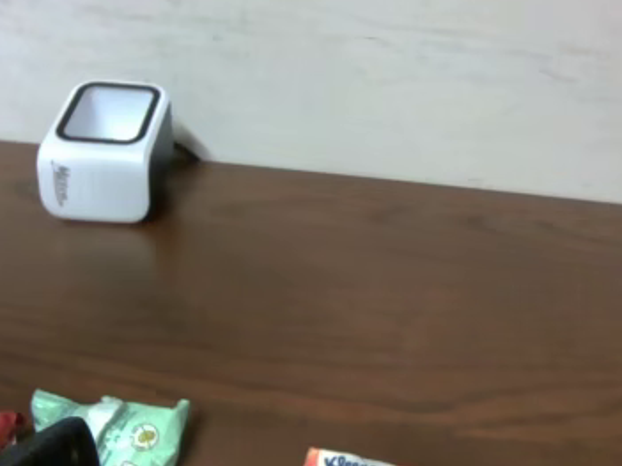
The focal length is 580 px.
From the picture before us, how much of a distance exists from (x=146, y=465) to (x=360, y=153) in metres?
0.406

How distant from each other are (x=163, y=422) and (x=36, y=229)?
0.278 metres

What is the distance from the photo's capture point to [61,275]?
0.432m

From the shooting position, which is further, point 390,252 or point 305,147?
point 305,147

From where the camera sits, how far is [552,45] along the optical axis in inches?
20.56

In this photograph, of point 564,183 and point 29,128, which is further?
point 29,128

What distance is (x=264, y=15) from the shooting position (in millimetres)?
550

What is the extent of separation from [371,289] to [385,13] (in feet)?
0.876

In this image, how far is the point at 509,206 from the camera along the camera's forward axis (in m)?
0.560

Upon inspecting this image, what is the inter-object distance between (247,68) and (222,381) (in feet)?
1.119

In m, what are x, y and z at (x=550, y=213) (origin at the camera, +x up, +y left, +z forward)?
(0.020, -0.239, 0.552)

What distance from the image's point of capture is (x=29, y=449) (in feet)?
0.278

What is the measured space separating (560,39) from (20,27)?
511mm

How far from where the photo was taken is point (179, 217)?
515 mm

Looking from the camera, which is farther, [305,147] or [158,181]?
[305,147]

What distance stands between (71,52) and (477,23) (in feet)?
1.277

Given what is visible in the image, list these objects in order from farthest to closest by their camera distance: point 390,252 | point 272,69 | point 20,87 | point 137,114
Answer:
point 20,87 → point 272,69 → point 137,114 → point 390,252

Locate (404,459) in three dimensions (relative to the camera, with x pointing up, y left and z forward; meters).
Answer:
(-0.117, -0.049, 0.289)

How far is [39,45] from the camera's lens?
1.949 feet

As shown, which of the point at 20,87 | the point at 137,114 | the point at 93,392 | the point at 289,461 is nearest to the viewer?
the point at 289,461

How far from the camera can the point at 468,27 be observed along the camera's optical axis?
527 mm

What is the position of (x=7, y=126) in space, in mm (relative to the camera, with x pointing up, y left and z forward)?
(109, 310, 639)

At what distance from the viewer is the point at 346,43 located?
55.0cm
